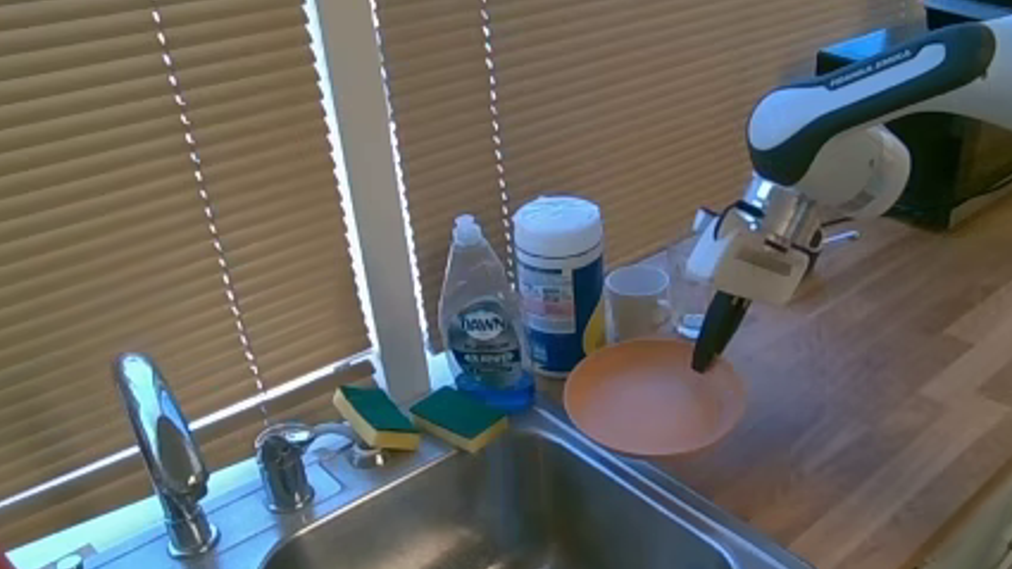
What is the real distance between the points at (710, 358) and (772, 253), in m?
0.138
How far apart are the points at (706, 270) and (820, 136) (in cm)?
19.3
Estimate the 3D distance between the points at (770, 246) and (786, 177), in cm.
14.2
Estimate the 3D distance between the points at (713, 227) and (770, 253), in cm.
10.0
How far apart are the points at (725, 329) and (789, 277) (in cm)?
11.0
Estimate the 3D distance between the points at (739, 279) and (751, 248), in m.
0.036
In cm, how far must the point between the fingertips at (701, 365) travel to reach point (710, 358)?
2.0
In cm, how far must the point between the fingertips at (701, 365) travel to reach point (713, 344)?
3.5
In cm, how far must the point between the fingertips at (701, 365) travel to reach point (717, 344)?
3.5
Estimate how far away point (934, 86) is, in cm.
80.7
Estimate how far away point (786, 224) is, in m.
1.037
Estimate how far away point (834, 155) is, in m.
0.914
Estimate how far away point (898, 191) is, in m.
0.965
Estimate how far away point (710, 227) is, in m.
1.012
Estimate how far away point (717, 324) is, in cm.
108.4
